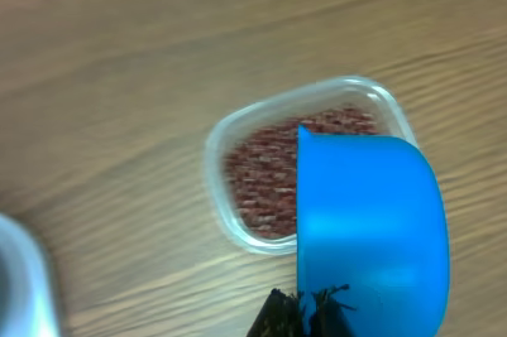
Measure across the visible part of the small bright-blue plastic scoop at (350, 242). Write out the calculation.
Physical span ≈ 4.4 cm
Endpoints: (297, 242), (448, 242)
Span in the image = 448 - 297 = 151 px
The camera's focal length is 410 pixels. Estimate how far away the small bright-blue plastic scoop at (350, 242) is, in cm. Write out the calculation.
Depth = focal length × physical span / span in the image = 410 × 4.4 / 151 = 11.9 cm
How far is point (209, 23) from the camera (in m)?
0.41
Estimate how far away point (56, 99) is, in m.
0.38
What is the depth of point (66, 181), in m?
0.36
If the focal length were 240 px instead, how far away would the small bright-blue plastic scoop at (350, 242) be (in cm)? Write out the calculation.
Depth = focal length × physical span / span in the image = 240 × 4.4 / 151 = 7.0 cm
